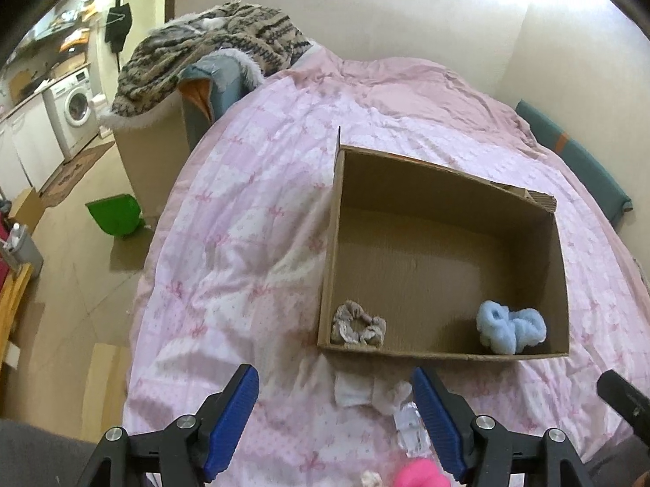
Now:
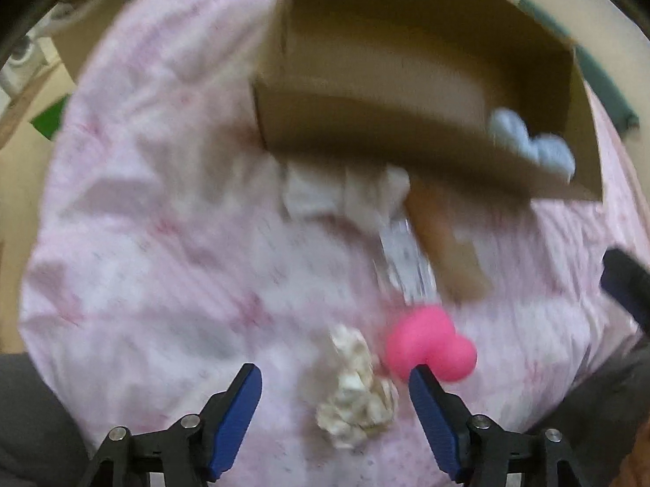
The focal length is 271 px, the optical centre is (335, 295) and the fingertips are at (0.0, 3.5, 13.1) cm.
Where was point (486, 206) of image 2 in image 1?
[474, 378]
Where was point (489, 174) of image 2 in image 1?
[476, 360]
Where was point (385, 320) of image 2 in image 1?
[394, 466]
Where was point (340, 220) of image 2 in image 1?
[369, 407]
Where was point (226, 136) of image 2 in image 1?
[294, 340]
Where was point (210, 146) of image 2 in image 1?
[283, 348]
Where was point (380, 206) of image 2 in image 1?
[394, 402]
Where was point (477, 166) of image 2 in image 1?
[463, 360]
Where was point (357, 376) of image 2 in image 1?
out of view
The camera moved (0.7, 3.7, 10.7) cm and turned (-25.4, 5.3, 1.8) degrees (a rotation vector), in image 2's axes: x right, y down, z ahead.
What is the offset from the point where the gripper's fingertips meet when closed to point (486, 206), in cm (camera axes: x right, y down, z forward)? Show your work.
Same point in image 1: (474, 378)
Lens distortion: large, but it has little effect on this depth
With the camera's turn undone = (474, 378) rotated by (25.4, -5.3, -1.8) degrees = (440, 251)
Disparity in x = 440 - 486 = -46 px
Pixels from centre = 440 - 335 = 105 px
Depth = (focal length · move right - pixels from centre · move ahead) / disparity = (271 · 0.7 - 105 · 10.7) / (-46) = (189.7 - 1123.5) / (-46) = -933.8 / (-46) = 20.3 cm
Right of the camera ≈ 13.3 cm
Down from the camera ≈ -7.8 cm
Offset = (right, down, depth) - fingertips = (13.3, -7.8, 20.3) - (0.0, 3.5, 13.1) = (13.3, -11.3, 7.2) cm
Between the fingers? no
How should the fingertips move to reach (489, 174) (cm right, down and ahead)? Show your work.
Same point in image 1: (476, 360)
Lens distortion: too large to triangulate
Depth ≈ 16.8 cm
Right of the camera ≈ 11.8 cm
Down from the camera ≈ -9.3 cm
Offset = (right, down, depth) - fingertips = (11.8, -9.3, 16.8) - (0.0, 3.5, 13.1) = (11.8, -12.8, 3.7) cm
Between the fingers? no
